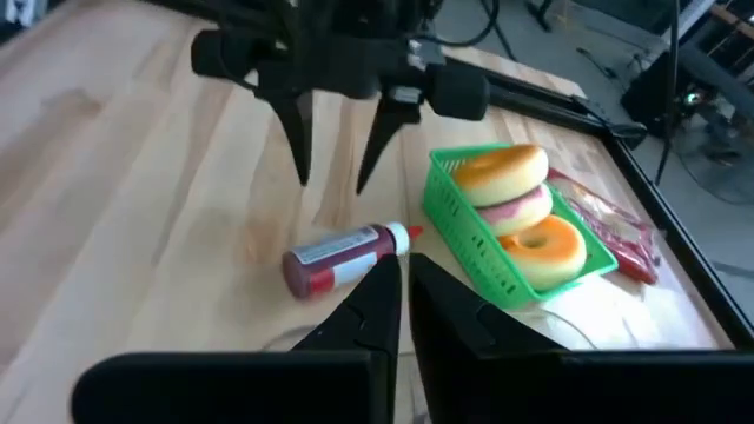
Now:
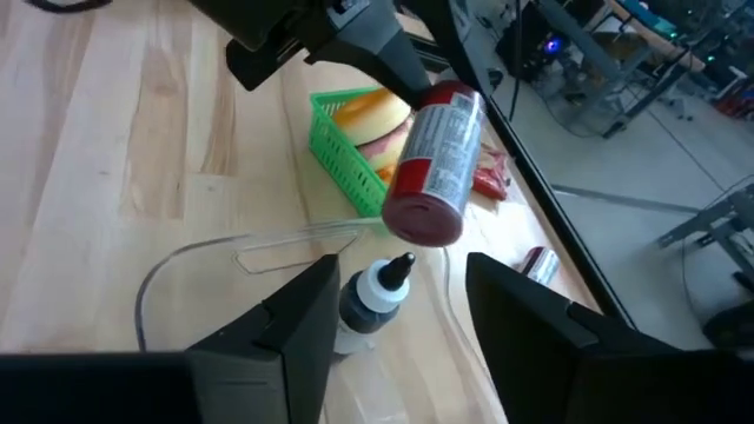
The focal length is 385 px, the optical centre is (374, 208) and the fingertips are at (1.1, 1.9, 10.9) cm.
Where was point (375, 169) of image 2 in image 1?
[497, 236]
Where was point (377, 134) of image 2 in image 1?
[504, 197]
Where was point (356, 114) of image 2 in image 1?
[482, 173]
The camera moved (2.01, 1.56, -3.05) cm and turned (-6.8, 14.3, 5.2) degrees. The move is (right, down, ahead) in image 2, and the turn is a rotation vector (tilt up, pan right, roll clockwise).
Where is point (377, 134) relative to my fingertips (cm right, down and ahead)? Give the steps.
Same point in image 1: (504, 197)
Lens distortion: small
Corrected for the turn = (504, 197) rotated by (6.8, -14.3, -5.2) degrees = (401, 145)
Parallax in x = 401 - 377 = 24 px
Pixels from centre = 401 - 374 = 27 px
Depth = (focal length × move right - pixels from centre × move ahead) / parallax = (385 × 2.01 - 27 × (-3.05)) / 24 = (773.85 - (-82.35)) / 24 = 856.2 / 24 = 35.7 cm
Right of the camera = (x - centre x) × depth / focal length = (377 - 374) × 35.7 / 385 = 0.3 cm
Down from the camera = (y - centre y) × depth / focal length = (134 - 208) × 35.7 / 385 = -6.9 cm
Offset = (right, down, depth) - fingertips = (0.3, -6.9, 35.7) - (1.1, 1.9, 10.9) = (-0.8, -8.8, 24.8) cm
Between the fingers? no
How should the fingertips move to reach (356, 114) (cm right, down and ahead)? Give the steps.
Same point in image 1: (482, 173)
Lens distortion: small
Corrected for the turn = (482, 173) rotated by (6.8, -14.3, -5.2) degrees = (379, 123)
Parallax in x = 379 - 356 = 23 px
Pixels from centre = 379 - 374 = 5 px
Depth = (focal length × move right - pixels from centre × move ahead) / parallax = (385 × 2.01 - 5 × (-3.05)) / 23 = (773.85 - (-15.25)) / 23 = 789.1 / 23 = 34.3 cm
Right of the camera = (x - centre x) × depth / focal length = (356 - 374) × 34.3 / 385 = -1.6 cm
Down from the camera = (y - centre y) × depth / focal length = (114 - 208) × 34.3 / 385 = -8.4 cm
Offset = (right, down, depth) - fingertips = (-1.6, -8.4, 34.3) - (1.1, 1.9, 10.9) = (-2.7, -10.3, 23.4) cm
Between the fingers? no
